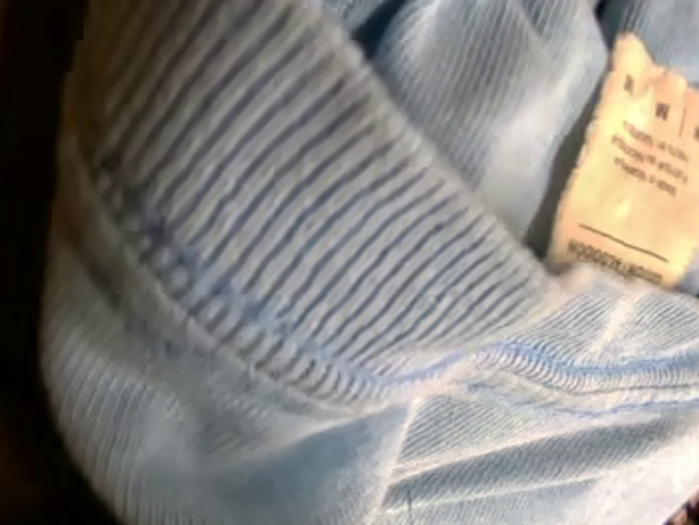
> Depth estimate for the label @ 640,164, please. No need to be exact.
11 centimetres.
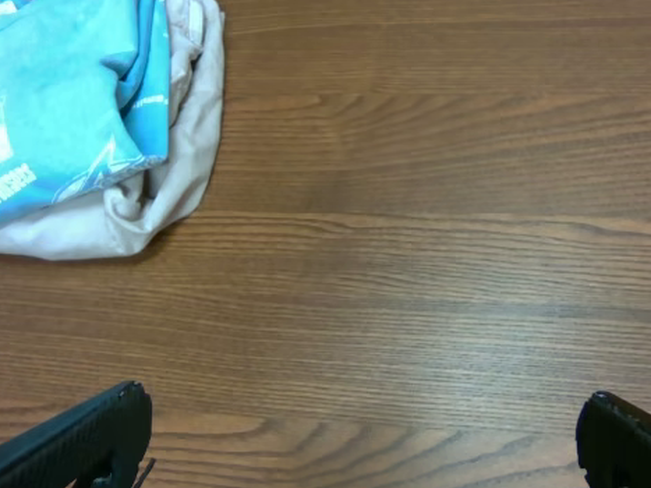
> Depth estimate for pixel 106,324, please. No need to be exact.
37 centimetres.
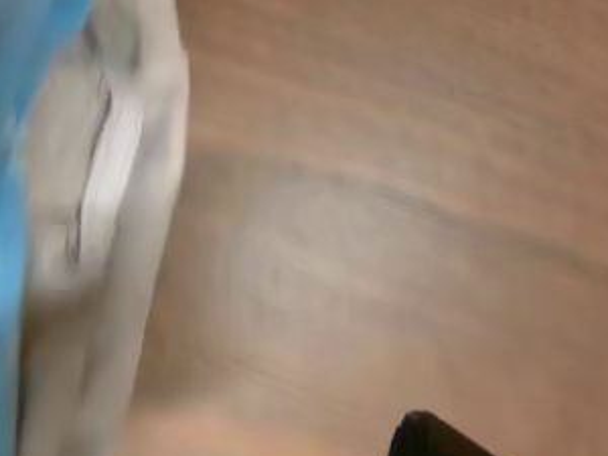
> Depth estimate for pixel 15,35, please. No need to be exact.
13 centimetres.
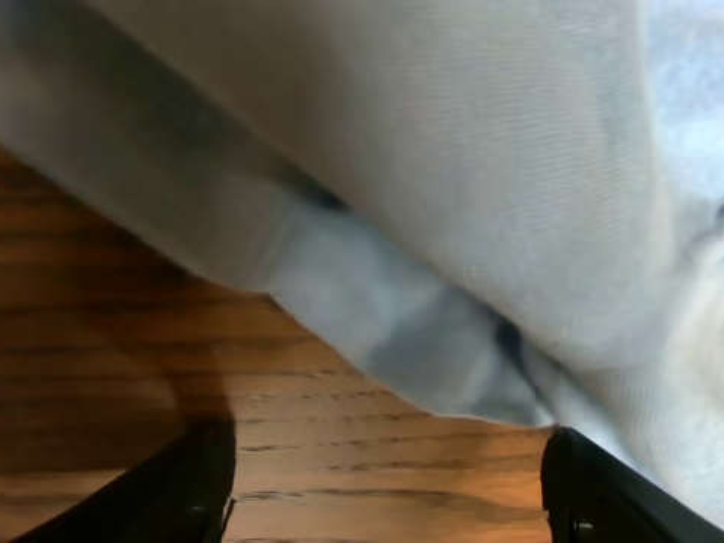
> Depth estimate for pixel 275,322, please. No need to be exact.
9 centimetres.
